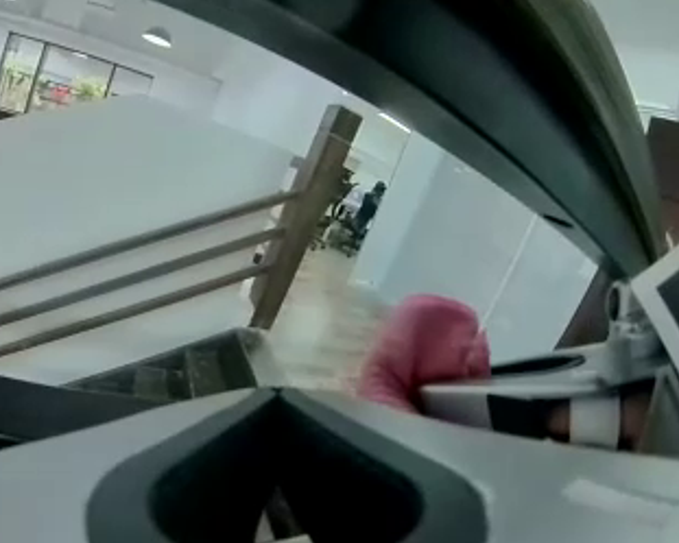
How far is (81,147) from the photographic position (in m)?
0.99

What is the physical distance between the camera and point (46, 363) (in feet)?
3.96

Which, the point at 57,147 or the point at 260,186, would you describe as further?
the point at 260,186

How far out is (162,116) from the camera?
43.56 inches

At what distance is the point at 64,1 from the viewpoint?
271.8 centimetres

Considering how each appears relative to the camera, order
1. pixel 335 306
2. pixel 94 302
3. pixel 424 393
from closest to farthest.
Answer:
pixel 424 393 → pixel 94 302 → pixel 335 306

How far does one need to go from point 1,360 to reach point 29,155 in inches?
40.73

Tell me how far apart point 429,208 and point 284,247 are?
78.93 inches

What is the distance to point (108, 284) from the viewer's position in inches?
48.69

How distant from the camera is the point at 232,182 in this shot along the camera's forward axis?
1354 mm

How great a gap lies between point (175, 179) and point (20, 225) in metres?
0.71

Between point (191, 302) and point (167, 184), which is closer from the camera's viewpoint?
point (167, 184)

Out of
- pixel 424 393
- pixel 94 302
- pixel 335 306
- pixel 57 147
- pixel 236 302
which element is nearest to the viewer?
pixel 424 393

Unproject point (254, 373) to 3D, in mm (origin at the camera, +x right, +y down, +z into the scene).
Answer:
(-342, 433, 1321)

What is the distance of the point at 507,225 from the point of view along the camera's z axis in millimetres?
2534

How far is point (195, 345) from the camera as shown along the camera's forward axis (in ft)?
4.92

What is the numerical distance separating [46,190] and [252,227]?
0.92 m

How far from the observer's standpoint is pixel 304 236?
1562 millimetres

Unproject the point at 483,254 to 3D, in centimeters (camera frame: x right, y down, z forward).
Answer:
(117.0, -12.6, 265.0)

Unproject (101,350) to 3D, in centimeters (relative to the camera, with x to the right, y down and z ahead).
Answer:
(-112.0, 41.0, 132.3)

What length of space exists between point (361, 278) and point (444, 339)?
119.98 inches

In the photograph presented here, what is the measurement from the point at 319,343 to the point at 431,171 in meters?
2.08
